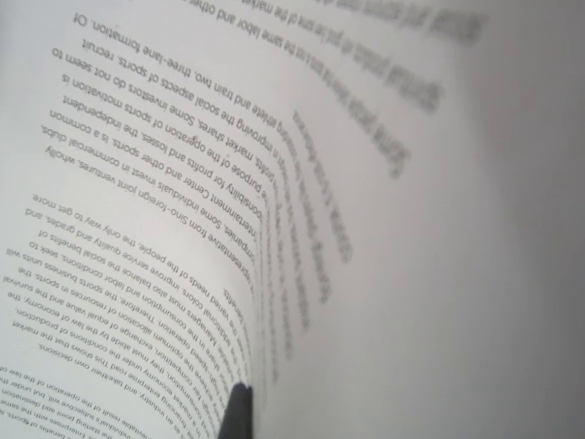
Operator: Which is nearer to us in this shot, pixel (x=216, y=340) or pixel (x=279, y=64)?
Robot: pixel (x=279, y=64)
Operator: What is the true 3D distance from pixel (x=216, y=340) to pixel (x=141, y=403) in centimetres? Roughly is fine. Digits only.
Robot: 5
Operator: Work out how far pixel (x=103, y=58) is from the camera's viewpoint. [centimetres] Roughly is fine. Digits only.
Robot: 10
